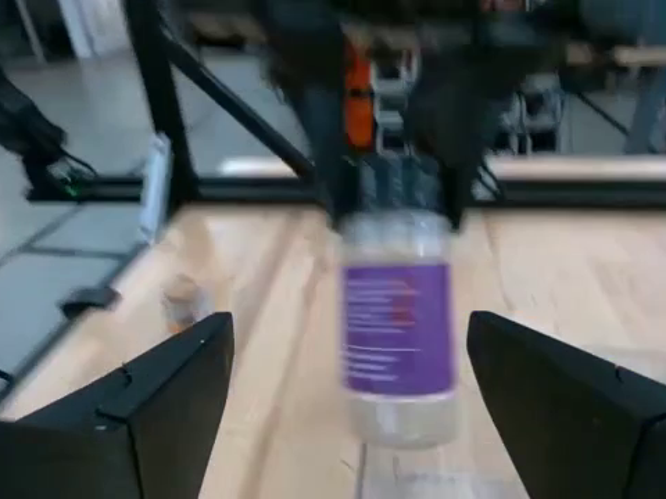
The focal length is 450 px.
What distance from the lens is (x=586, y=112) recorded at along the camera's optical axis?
333.4 cm

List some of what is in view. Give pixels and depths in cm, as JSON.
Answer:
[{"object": "bottle", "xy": [396, 330], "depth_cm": 17.1}]

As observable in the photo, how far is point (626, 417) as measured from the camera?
0.205ft

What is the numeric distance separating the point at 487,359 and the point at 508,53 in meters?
0.127

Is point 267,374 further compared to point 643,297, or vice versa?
point 643,297

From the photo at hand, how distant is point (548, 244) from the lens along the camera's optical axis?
0.534 metres

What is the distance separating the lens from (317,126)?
173mm

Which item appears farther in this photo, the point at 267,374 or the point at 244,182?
the point at 244,182

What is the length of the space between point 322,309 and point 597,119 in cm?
344.0

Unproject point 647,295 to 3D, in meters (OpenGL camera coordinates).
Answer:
(0.300, -0.045, -0.446)

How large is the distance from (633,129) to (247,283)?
2.545 m

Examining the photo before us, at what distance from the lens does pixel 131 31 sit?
0.536 meters

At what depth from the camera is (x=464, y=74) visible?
183 mm

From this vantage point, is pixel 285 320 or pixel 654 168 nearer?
pixel 285 320

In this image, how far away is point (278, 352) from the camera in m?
0.400

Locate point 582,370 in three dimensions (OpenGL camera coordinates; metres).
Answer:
(0.040, -0.020, -0.075)

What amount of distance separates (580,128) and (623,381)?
3.512m

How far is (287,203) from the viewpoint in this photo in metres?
0.651
